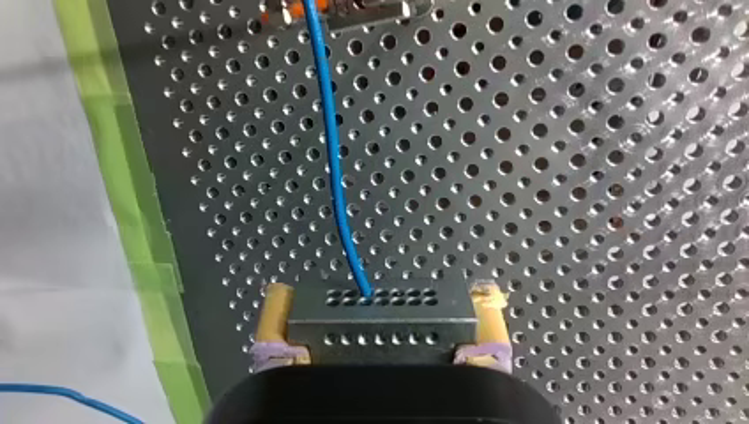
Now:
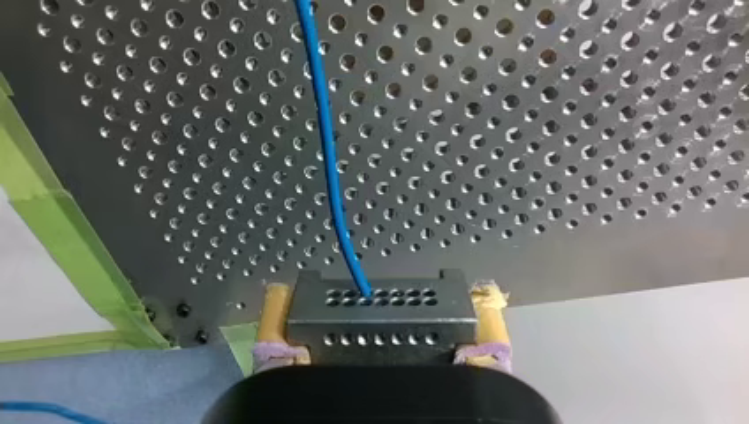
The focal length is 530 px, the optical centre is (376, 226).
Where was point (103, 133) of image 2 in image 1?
[237, 327]
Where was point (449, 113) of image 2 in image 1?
hidden
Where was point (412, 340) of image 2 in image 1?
moved
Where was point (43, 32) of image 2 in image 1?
[217, 258]
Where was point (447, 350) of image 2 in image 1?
on the gripper
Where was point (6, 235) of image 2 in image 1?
[139, 383]
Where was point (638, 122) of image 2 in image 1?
[656, 395]
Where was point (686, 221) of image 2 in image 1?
out of view
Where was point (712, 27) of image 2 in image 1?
[716, 337]
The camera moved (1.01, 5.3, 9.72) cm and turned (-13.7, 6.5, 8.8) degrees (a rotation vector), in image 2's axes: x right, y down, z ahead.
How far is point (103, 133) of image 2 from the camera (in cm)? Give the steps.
Match in image 1: (237, 327)
Lens distortion: small
With the camera's turn undone = (237, 327) rotated by (13.7, -6.5, -8.8) degrees = (182, 226)
Parallax in y = 226 - 133 = 93 px
Pixels from centre = 226 - 226 = 0 px
Depth = (focal length × move down - pixels from centre × move ahead) / parallax = (530 × 5.3 - 0 × 9.72) / 93 = (2809 - 0) / 93 = 2809 / 93 = 30.2 cm
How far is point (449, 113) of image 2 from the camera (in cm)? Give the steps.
Match in image 1: hidden, so can't triangulate
Depth by eye ≈ 29.2 cm
